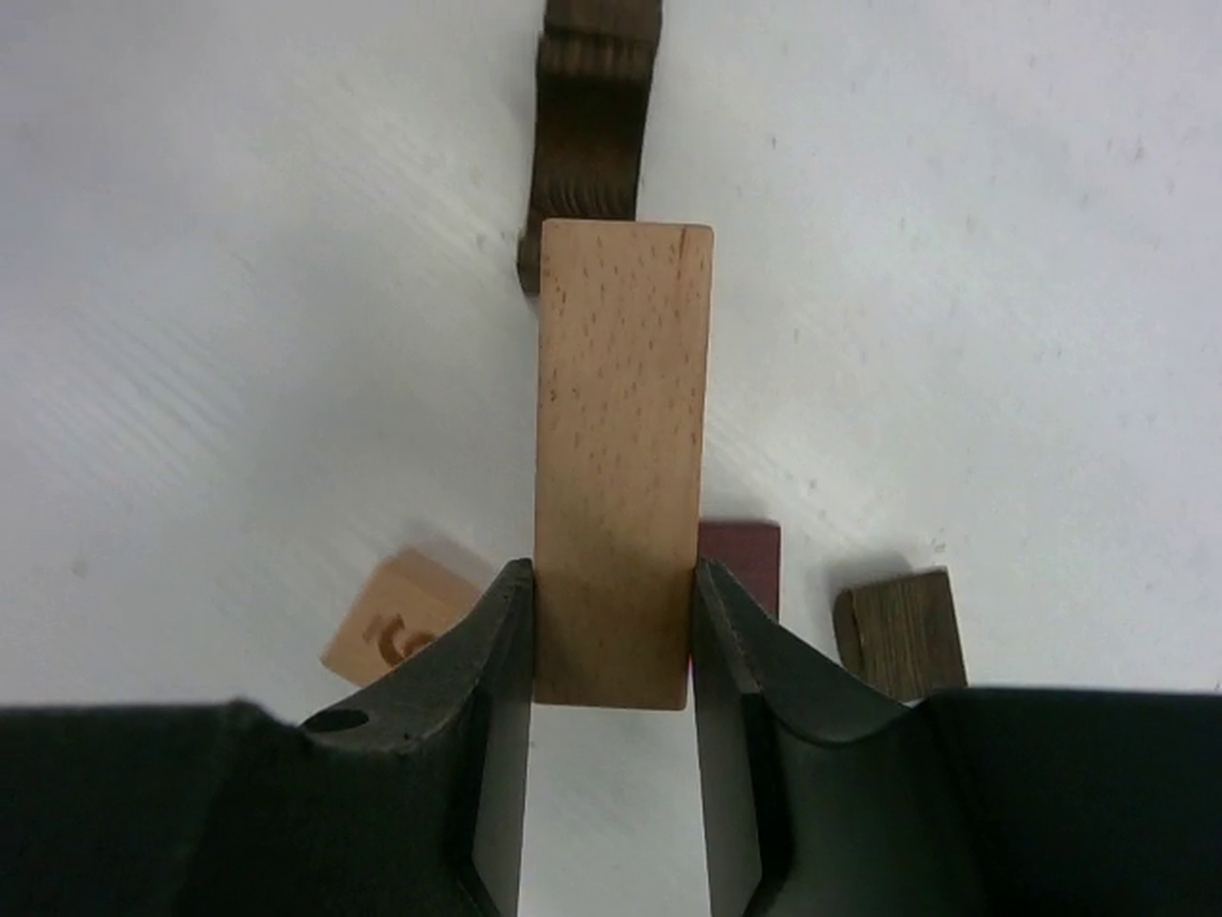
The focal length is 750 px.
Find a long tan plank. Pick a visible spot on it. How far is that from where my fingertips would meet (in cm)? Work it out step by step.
Where the fingertips would meet: at (619, 561), depth ≈ 14.9 cm
Long tan plank: at (625, 285), depth ≈ 12.5 cm
Ahead = object depth − fingertip depth = 12.5 − 14.9 = -2.4 cm
Right of the fingertips ≈ 0.1 cm
Down from the fingertips ≈ -4.9 cm
Straight-line distance = √(ahead² + right² + down²) = √((-2.4)² + 0.1² + (-4.9)²) = 5.5 cm
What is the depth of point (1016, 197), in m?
0.22
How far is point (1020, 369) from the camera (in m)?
0.22
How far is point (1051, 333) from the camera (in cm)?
22.2
